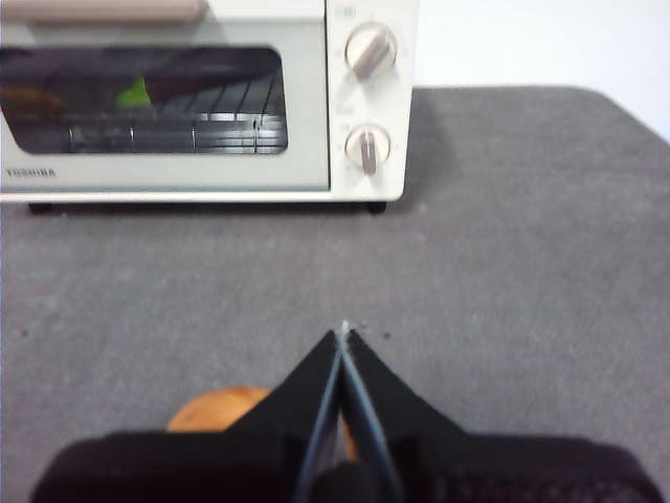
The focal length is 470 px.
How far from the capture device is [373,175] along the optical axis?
0.402 metres

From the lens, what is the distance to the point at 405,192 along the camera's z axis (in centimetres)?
48.3

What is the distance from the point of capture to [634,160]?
0.536 metres

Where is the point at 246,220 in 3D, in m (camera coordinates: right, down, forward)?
(-0.090, -0.028, 0.441)

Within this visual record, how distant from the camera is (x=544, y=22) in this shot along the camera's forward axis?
0.683m

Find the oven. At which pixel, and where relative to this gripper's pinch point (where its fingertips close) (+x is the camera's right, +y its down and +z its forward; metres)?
(304, 116), offset (-0.031, -0.132, 0.243)

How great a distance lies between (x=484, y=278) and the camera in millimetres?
377

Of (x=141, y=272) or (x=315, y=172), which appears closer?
(x=141, y=272)

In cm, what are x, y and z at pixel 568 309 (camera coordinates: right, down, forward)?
(16.6, 4.4, 34.8)

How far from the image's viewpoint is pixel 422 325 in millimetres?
336

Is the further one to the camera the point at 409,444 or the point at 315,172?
the point at 315,172

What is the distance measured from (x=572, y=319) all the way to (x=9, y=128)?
1.493 feet

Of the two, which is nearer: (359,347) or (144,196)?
(359,347)

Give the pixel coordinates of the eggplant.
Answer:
(136, 92)

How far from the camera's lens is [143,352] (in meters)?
0.314

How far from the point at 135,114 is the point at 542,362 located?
0.350 meters

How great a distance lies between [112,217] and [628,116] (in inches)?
25.56

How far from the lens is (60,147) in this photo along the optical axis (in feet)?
1.273

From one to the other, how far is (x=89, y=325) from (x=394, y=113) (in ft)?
0.893
